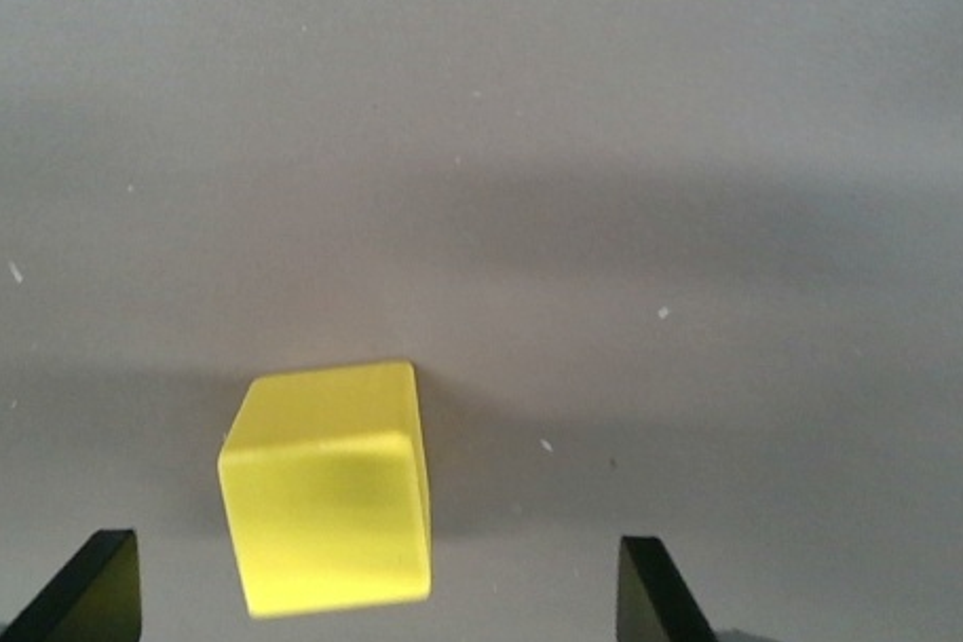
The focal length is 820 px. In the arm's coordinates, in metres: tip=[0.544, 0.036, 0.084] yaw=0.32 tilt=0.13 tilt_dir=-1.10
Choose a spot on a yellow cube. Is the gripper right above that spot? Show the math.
Yellow cube: pixel (324, 486)
Spot straight below the gripper: (392, 456)
Offset right in the image ≈ -0.018 m
Offset up in the image ≈ -0.009 m
Image right, in the arm's axes = (cos(yaw), sin(yaw)) = (cos(0.32), sin(0.32)) = (0.949, 0.315)
Image up, in the arm's axes = (-sin(yaw), cos(yaw)) = (-0.315, 0.949)
Move = offset right × image right + offset up × image up = -0.018 × (0.949, 0.315) + (-0.009) × (-0.315, 0.949) = (-0.014, -0.014) m
New position = tip + move = (0.544, 0.036) + (-0.014, -0.014) = (0.530, 0.022) m
Length of the move = √((-0.014)² + (-0.014)²) = 0.01980 m
Lined up (within 0.02 m)? 0.01980 < 0.02, so yes
